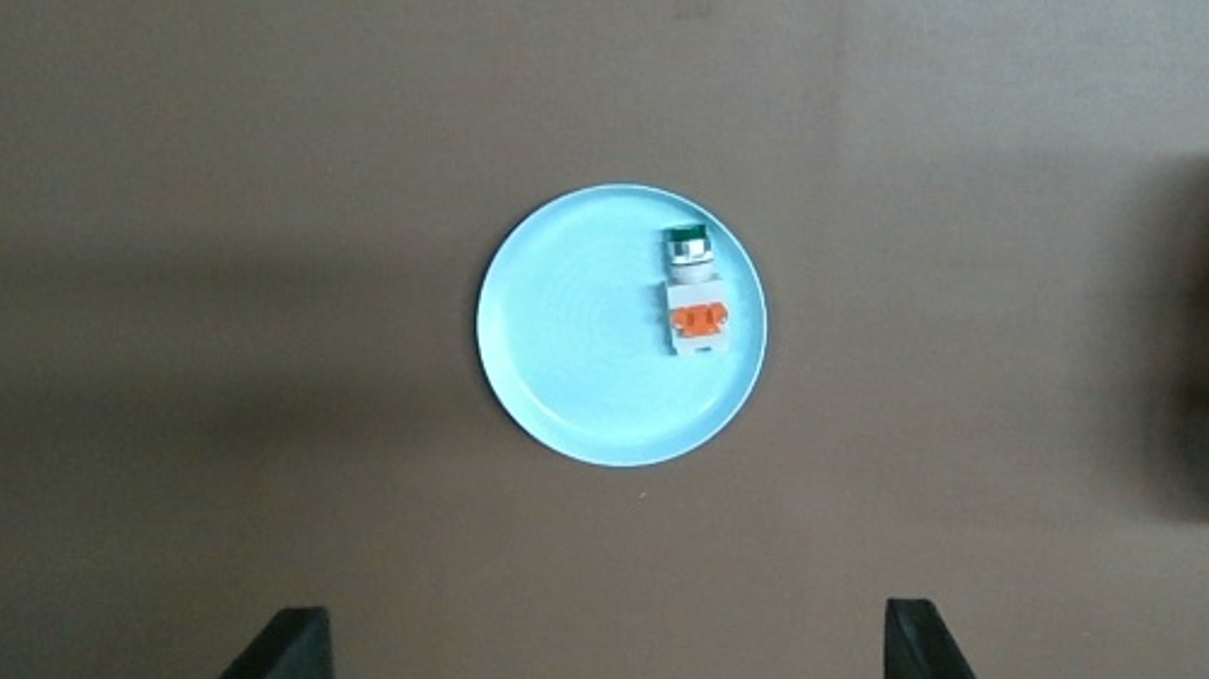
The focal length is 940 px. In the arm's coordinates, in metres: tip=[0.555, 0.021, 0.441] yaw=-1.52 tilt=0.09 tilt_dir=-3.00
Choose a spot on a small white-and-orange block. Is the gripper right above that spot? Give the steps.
Small white-and-orange block: pixel (697, 315)
Where the gripper would land: (651, 245)
Error right in the picture ≈ 0.029 m
Error up in the picture ≈ -0.041 m
Picture right, in the arm's axes = (cos(yaw), sin(yaw)) = (cos(-1.52), sin(-1.52)) = (0.051, -0.999)
Picture up, in the arm's axes = (-sin(yaw), cos(yaw)) = (0.999, 0.051)
Move = error right · picture right + error up · picture up = 0.029 · (0.051, -0.999) + (-0.041) · (0.999, 0.051) = (-0.039, -0.031) m
Target = tip + move = (0.555, 0.021) + (-0.039, -0.031) = (0.516, -0.010) m
Length of the move = √((-0.039)² + (-0.031)²) = 0.050 m
Lined up (within 0.02 m)? 0.050 ≥ 0.02, so no
